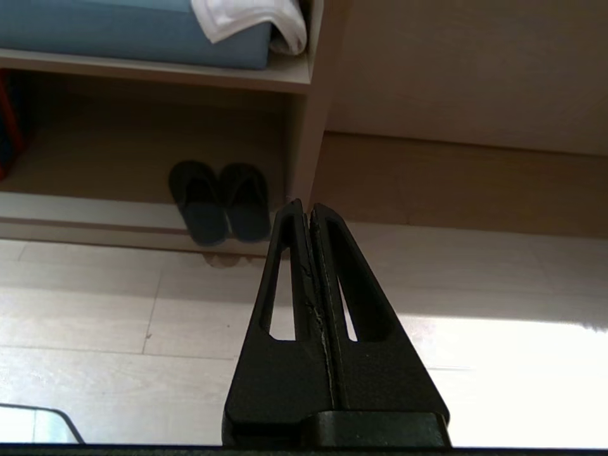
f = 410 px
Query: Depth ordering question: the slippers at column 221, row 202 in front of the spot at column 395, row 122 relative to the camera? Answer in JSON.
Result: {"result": true}
